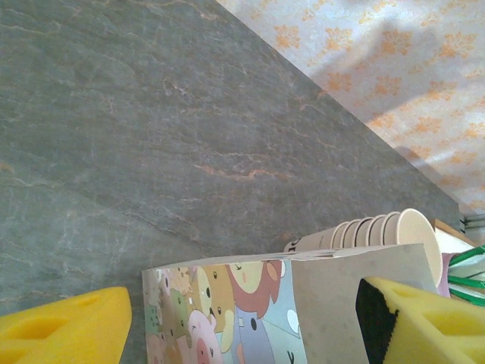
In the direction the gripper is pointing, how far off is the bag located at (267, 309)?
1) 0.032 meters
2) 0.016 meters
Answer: 1
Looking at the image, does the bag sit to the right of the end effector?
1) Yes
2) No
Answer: 1
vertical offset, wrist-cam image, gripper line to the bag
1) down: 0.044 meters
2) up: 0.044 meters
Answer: 1
